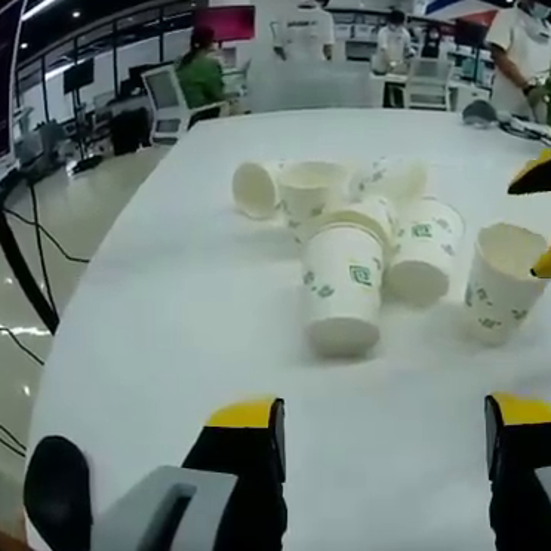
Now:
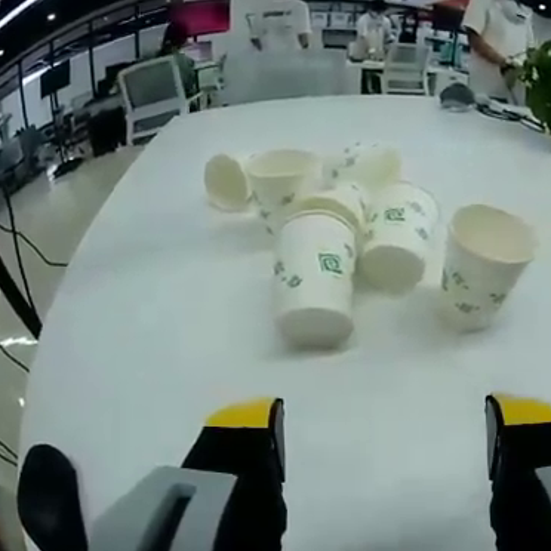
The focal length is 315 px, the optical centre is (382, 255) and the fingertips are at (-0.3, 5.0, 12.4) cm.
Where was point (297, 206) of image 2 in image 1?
[327, 218]
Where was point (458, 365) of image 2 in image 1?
[480, 378]
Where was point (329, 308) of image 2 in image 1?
[358, 319]
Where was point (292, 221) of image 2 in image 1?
[322, 232]
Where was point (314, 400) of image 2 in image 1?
[336, 407]
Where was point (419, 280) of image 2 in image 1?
[444, 294]
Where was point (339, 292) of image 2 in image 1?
[368, 303]
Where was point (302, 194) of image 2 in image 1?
[332, 207]
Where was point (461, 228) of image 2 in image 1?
[486, 246]
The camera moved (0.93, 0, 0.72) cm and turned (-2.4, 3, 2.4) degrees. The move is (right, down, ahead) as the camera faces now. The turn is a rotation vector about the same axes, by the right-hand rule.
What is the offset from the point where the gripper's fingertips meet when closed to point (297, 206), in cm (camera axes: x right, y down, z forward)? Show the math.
In image 1: (327, 218)
Lens distortion: too large to triangulate
Depth by eye ≈ 26.2 cm
Right of the camera ≈ -7.3 cm
Down from the camera ≈ -4.3 cm
Offset = (right, down, depth) − fingertips = (-7.3, -4.3, 26.2) − (-0.3, 5.0, 12.4) = (-7.0, -9.3, 13.8) cm
If I closed now, would that point be between the fingertips? no
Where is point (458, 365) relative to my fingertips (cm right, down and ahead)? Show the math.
In image 1: (480, 378)
Lens distortion: too large to triangulate
Depth by eye ≈ 22.3 cm
Right of the camera ≈ 5.8 cm
Down from the camera ≈ 8.3 cm
Offset = (right, down, depth) − fingertips = (5.8, 8.3, 22.3) − (-0.3, 5.0, 12.4) = (6.1, 3.3, 9.9) cm
If I closed now, would that point be between the fingertips? no
